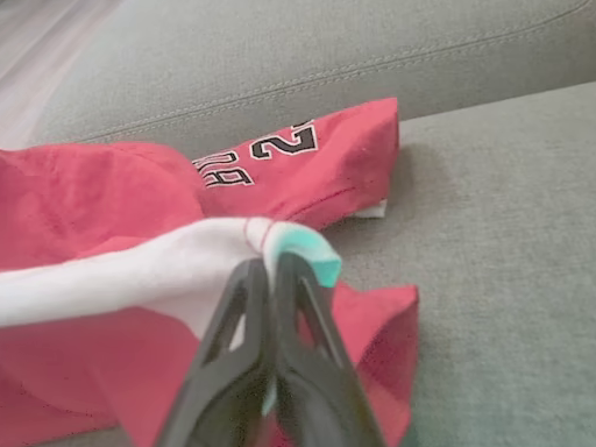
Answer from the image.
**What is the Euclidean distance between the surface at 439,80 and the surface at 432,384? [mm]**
318 mm

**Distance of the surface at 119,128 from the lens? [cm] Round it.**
50 cm

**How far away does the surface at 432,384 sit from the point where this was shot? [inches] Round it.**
6 in

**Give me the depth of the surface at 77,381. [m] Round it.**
0.17 m

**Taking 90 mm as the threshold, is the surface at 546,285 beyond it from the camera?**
yes

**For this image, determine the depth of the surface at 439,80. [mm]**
436 mm

